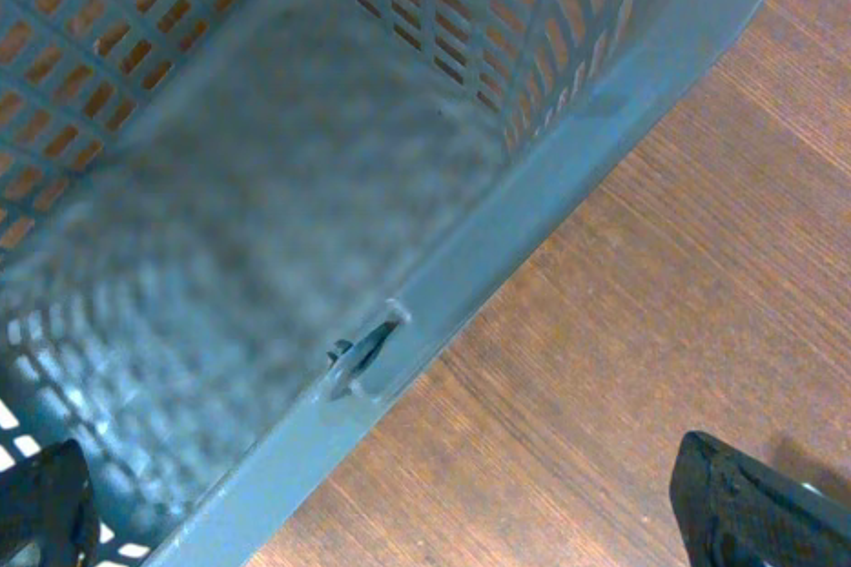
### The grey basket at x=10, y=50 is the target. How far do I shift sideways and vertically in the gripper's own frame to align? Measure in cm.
20.3 left and 3.5 up

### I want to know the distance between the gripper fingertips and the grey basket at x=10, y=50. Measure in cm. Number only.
33.4

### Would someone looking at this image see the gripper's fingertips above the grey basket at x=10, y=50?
no

